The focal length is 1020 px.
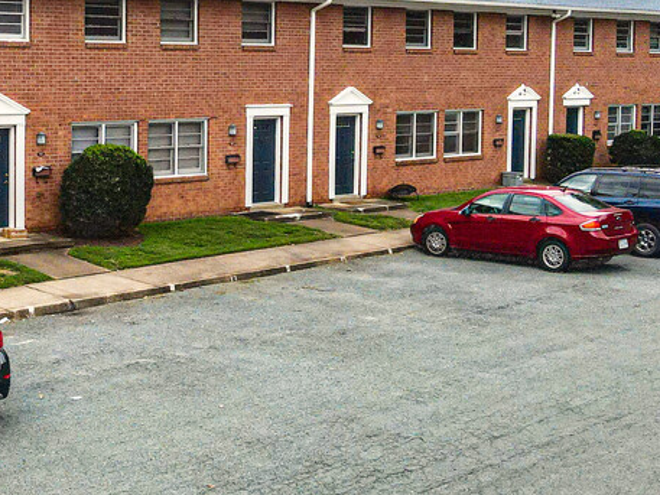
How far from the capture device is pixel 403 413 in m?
11.8

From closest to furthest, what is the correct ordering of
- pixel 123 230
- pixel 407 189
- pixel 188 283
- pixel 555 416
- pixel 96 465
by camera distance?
pixel 96 465 < pixel 555 416 < pixel 188 283 < pixel 123 230 < pixel 407 189

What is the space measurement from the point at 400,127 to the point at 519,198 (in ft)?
29.2

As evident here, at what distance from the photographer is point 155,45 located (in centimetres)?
2335

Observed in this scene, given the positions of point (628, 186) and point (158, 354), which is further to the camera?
point (628, 186)

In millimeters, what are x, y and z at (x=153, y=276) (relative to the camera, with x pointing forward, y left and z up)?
(18616, 3219, -540)

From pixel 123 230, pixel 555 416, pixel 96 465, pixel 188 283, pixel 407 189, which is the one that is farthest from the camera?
pixel 407 189

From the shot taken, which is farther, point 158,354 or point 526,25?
point 526,25

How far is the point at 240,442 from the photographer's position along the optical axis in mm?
10550

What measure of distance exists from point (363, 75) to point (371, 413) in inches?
714

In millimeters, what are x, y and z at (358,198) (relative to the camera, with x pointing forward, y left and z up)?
(28738, -751, 1385)

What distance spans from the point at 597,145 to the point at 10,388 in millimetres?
28623

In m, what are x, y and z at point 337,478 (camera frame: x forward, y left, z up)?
(9.70, -0.03, -2.06)

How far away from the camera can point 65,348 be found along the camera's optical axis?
13938 millimetres

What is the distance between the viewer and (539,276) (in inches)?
819

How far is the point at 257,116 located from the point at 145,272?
8.18 m

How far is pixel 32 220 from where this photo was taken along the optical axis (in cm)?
2137

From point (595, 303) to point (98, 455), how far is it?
10.8m

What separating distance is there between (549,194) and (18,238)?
1082 cm

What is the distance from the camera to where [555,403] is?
12.4 meters

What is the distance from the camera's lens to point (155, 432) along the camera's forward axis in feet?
35.1

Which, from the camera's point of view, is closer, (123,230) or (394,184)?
(123,230)

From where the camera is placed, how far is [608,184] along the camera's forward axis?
80.3ft
